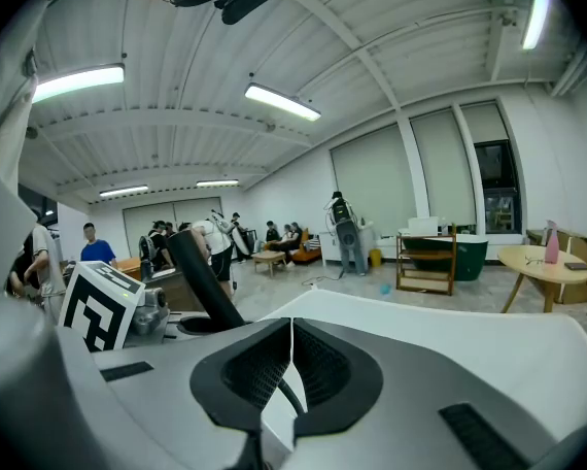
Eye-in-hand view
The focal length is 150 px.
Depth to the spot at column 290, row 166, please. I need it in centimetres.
Approximately 403 centimetres.

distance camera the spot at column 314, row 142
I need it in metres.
3.09 metres.

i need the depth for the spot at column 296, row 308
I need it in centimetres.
88 centimetres, roughly.

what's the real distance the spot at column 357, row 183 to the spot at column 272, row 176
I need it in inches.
My estimate is 103 inches.

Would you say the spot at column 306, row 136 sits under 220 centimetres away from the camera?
no

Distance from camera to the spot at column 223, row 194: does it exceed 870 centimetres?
no

